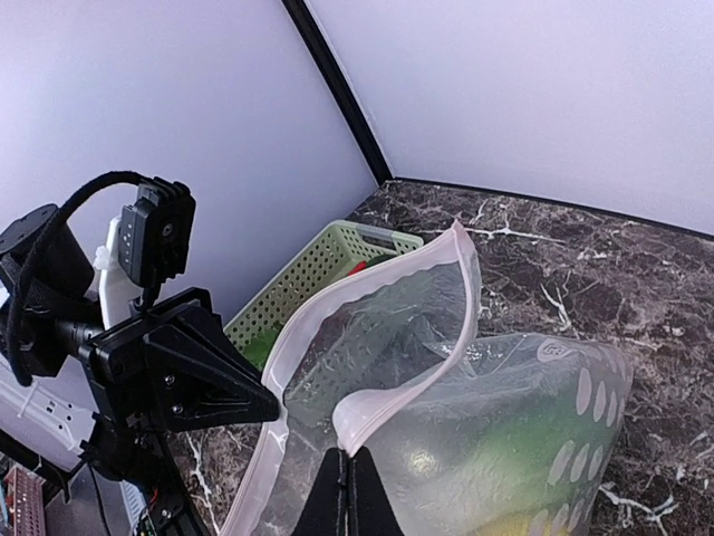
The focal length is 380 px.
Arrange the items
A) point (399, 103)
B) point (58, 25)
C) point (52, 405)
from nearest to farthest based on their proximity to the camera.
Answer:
point (52, 405)
point (58, 25)
point (399, 103)

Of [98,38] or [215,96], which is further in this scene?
[215,96]

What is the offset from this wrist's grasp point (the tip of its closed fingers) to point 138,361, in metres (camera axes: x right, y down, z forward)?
(-0.111, -0.003, 0.086)

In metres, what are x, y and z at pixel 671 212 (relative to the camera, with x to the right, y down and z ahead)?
(0.473, -0.082, 0.414)

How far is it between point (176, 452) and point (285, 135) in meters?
0.624

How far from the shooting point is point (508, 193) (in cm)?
63.5

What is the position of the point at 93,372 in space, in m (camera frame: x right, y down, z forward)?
(-0.136, 0.055, 0.169)

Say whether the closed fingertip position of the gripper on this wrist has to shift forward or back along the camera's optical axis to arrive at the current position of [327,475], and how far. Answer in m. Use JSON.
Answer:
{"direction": "back", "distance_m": 0.017}

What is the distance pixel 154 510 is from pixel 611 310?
2.232 ft

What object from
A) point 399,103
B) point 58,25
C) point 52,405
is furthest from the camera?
point 399,103

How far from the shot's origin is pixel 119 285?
0.184 m

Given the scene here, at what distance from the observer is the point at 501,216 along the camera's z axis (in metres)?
0.596

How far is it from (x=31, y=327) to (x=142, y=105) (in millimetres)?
490

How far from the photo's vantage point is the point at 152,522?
42.5cm

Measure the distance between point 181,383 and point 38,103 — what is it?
580 mm

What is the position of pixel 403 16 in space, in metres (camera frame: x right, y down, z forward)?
(0.094, -0.422, 0.539)

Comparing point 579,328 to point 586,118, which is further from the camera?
point 586,118

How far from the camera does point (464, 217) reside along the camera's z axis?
25.08 inches

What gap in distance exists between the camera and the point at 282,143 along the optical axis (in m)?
0.741

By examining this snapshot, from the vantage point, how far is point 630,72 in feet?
1.122

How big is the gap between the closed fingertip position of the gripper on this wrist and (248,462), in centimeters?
44.6

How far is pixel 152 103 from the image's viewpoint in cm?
56.4

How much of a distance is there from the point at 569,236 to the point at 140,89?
73.3cm

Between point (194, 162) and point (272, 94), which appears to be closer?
point (194, 162)

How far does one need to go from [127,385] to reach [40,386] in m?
0.361

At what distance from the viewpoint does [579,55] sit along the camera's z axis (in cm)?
38.3

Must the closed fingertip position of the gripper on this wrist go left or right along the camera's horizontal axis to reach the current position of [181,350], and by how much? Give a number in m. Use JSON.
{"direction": "left", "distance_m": 0.084}
